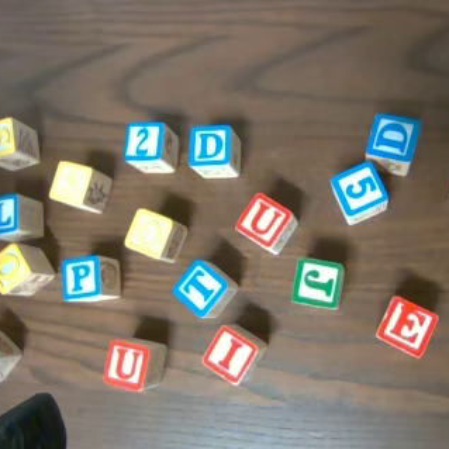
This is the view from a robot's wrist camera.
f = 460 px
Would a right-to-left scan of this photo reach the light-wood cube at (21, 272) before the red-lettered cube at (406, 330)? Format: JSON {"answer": "no"}
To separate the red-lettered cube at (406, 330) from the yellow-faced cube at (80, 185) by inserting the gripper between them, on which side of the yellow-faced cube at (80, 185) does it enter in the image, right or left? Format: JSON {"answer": "right"}
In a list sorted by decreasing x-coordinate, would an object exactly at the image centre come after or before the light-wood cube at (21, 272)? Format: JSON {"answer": "before"}
